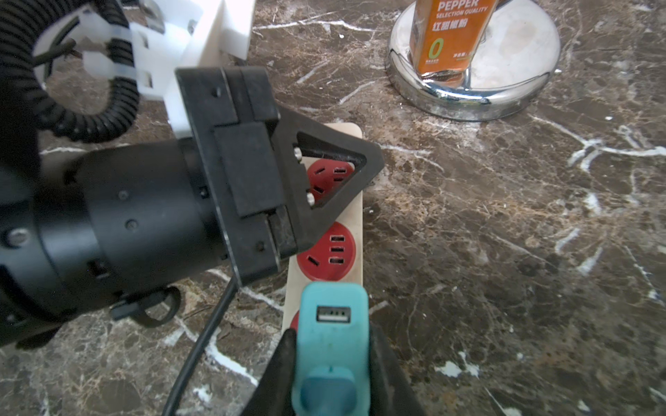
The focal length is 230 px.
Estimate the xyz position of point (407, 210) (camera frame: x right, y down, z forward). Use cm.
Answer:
(5.8, 0.3, 17.8)

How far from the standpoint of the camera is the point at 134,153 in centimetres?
8.5

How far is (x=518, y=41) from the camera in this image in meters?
0.198

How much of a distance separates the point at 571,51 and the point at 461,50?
0.137 metres

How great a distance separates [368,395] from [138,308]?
88 millimetres

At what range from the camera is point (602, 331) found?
0.137 meters

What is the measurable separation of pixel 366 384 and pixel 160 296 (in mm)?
86

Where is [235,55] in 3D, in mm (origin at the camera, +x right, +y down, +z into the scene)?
(-52, -77, 126)

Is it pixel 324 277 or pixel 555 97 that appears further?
pixel 555 97

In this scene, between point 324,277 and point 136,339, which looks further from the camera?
point 136,339

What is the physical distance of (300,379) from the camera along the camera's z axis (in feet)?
0.247

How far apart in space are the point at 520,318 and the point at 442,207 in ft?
0.259

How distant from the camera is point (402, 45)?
8.47 inches

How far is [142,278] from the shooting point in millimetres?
82

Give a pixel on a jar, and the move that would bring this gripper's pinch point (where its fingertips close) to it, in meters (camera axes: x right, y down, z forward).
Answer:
(450, 33), offset (0.081, -0.162, 0.065)

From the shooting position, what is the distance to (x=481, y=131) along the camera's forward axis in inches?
7.70

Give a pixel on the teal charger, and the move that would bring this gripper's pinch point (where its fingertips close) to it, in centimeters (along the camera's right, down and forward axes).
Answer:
(333, 314), offset (0.0, -1.4, -1.2)

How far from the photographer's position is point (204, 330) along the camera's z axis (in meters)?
0.160

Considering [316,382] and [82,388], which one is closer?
[316,382]

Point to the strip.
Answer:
[354, 216]
